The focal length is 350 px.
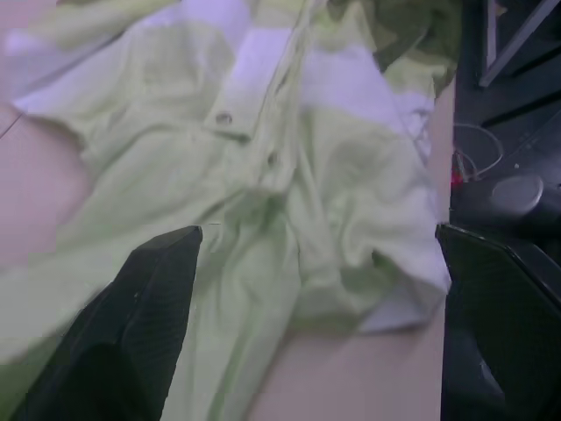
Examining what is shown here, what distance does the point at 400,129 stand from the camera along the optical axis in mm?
266

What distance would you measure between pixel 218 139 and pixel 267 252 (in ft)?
0.280

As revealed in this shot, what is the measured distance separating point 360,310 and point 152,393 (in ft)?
0.575

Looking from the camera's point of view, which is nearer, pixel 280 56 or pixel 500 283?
pixel 500 283

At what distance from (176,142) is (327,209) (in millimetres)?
110

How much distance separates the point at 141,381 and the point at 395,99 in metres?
0.296

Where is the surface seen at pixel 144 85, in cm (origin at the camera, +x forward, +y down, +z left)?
(25.8, -9.5, 10.2)

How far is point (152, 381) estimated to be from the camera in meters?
0.066

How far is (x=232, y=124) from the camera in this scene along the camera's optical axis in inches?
9.55

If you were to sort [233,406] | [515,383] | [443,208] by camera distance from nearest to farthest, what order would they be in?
[515,383] → [233,406] → [443,208]

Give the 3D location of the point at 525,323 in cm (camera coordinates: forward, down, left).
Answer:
(6.7, 2.2, -4.8)

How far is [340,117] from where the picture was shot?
262 mm

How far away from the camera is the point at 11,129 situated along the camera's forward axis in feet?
0.870

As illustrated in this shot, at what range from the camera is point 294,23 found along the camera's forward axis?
309mm

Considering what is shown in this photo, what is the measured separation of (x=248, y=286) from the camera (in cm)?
20.5

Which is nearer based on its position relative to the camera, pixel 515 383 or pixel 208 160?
pixel 515 383

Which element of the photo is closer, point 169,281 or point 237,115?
point 169,281

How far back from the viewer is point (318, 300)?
0.688ft

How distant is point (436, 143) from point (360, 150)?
103 millimetres

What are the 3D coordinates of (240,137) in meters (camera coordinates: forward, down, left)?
(0.240, -0.052, 0.028)

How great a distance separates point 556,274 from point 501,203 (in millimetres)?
427

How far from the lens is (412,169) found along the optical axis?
247 millimetres

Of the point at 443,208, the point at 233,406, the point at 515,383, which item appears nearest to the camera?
the point at 515,383
